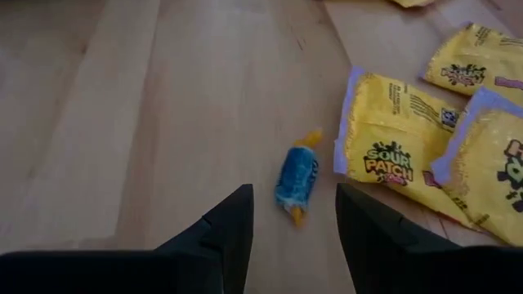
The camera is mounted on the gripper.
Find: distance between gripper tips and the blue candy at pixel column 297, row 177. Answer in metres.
0.013 m
